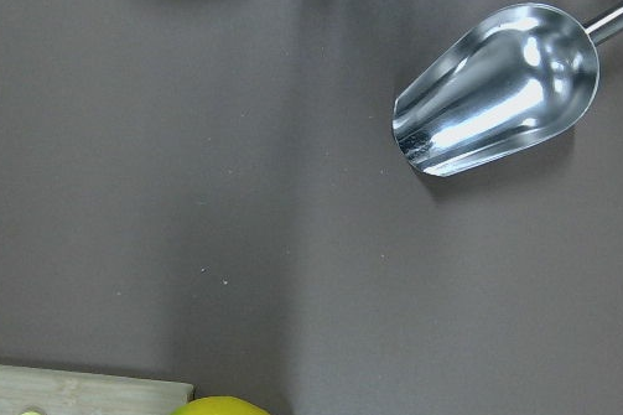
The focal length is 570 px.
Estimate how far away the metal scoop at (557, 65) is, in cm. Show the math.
Physical size ≈ 8.7 cm
Edges: (529, 4), (581, 115)
Size in pixels = √((581 - 529)² + (115 - 4)²) = 123 px
Depth = focal length · physical size / size in pixels = 570 · 8.7 / 123 = 40.3 cm
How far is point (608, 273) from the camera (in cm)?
41.8
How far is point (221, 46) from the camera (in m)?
0.44
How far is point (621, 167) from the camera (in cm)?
42.7
